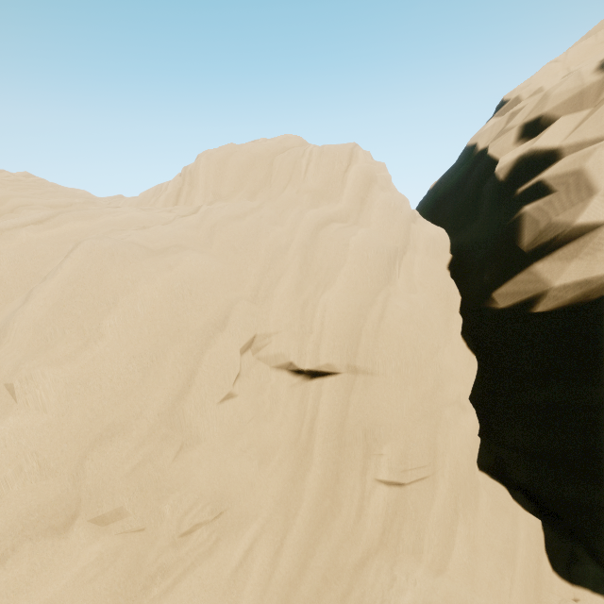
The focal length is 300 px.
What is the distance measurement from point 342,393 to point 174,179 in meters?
10.4

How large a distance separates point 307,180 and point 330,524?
1010cm

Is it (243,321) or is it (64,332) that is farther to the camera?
(243,321)

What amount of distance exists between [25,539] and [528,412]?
495 inches

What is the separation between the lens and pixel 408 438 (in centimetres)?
731

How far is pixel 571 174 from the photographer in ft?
24.8

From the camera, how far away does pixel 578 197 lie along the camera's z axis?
7.37m

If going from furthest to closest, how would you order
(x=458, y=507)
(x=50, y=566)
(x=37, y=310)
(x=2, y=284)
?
(x=458, y=507) → (x=2, y=284) → (x=37, y=310) → (x=50, y=566)

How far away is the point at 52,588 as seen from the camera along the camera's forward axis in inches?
181

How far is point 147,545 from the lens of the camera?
551 cm

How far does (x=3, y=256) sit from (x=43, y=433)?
428 cm

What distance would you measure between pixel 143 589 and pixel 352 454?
186 inches

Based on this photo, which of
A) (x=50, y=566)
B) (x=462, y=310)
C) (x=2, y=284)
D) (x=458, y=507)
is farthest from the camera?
(x=462, y=310)

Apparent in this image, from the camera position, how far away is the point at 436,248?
10.5 meters

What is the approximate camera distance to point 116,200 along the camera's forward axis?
15.7 metres

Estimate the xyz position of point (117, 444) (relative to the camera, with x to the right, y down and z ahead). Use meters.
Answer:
(-3.39, 2.61, 5.54)

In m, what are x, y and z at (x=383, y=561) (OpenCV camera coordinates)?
(1.91, 6.05, 7.05)

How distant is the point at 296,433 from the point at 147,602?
413 centimetres

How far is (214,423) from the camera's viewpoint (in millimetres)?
7043

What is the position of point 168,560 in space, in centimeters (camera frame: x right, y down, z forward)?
(-244, 471, 552)

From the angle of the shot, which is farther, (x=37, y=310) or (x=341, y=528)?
(x=341, y=528)

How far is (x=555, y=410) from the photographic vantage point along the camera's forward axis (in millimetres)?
9078

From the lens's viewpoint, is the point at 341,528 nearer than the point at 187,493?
No
